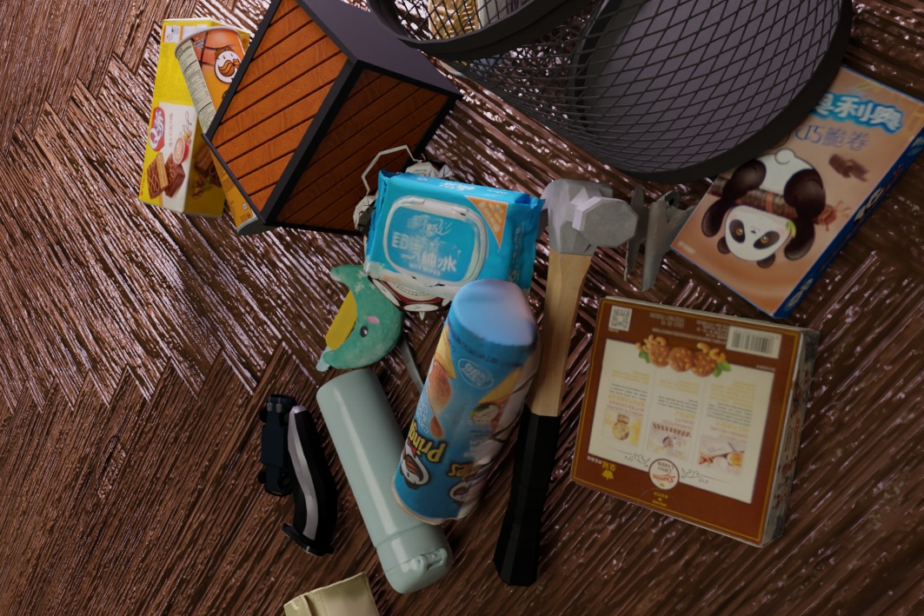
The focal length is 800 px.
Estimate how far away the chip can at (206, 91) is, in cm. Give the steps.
Edge pixels: (218, 27), (241, 235)
Physical size parallel to the image plane ~ 23.2 cm
Apparent size = sqrt((241 - 218)**2 + (235 - 27)**2) = 209 px
Depth = focal length * physical size / apparent size = 800 * 23.2 / 209 = 88.8 cm
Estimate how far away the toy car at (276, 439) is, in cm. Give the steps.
Edge pixels: (278, 394), (273, 495)
Physical size parallel to the image plane ~ 11.2 cm
Apparent size = sqrt((278 - 273)**2 + (495 - 394)**2) = 101 px
Depth = focal length * physical size / apparent size = 800 * 11.2 / 101 = 88.7 cm
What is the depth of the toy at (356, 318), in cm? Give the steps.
Edge pixels: (358, 264), (358, 368)
Physical size parallel to the image plane ~ 10.1 cm
Apparent size = 368 - 264 = 104 px
Depth = focal length * physical size / apparent size = 800 * 10.1 / 104 = 77.7 cm
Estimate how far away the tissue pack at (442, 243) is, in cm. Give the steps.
Edge pixels: (369, 229), (535, 257)
Physical size parallel to the image plane ~ 13.5 cm
Apparent size = sqrt((535 - 369)**2 + (257 - 229)**2) = 168 px
Depth = focal length * physical size / apparent size = 800 * 13.5 / 168 = 64.3 cm
